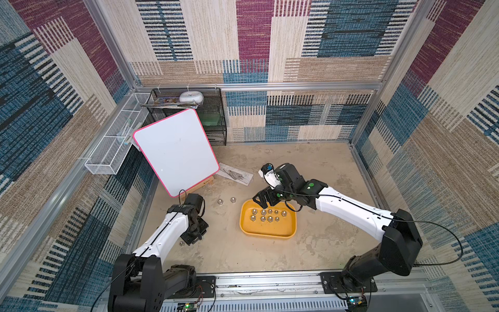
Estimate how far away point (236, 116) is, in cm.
112.2
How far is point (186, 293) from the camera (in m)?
0.681
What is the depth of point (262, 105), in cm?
106.8
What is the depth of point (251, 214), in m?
0.925
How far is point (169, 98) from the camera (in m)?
0.957
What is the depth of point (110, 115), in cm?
79.4
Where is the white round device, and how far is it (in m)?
(194, 97), 0.902 m
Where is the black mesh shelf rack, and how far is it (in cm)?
(166, 103), 92.7 cm
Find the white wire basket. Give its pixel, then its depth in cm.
(106, 158), 71.2 cm
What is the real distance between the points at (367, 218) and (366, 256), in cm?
18.1
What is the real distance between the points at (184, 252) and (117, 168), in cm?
43.0
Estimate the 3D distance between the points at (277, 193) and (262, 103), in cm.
55.6
